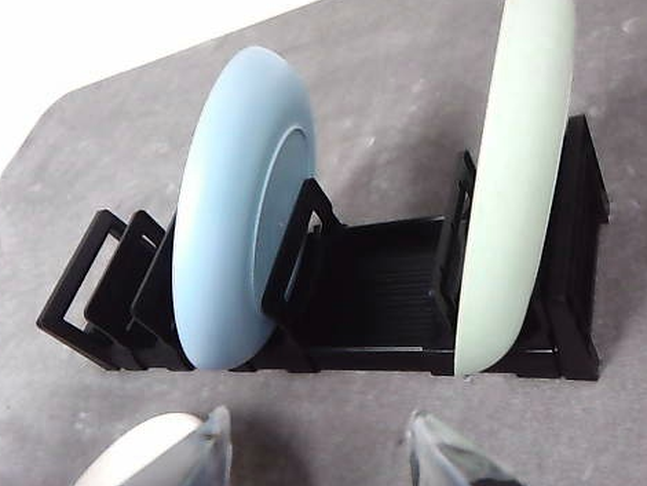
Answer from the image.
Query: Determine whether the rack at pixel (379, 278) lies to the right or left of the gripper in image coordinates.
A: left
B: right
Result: B: right
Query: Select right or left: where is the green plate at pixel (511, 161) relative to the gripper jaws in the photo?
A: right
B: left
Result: A: right
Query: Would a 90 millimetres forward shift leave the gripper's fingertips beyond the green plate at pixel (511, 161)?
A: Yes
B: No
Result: B: No
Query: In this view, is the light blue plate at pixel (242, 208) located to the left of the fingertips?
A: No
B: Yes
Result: B: Yes
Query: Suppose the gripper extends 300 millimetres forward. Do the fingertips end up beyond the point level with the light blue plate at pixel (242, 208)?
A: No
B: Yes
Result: B: Yes
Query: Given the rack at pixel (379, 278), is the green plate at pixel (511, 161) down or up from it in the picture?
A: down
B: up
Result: B: up
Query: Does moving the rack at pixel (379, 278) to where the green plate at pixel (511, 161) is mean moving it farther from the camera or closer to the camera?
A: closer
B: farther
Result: A: closer
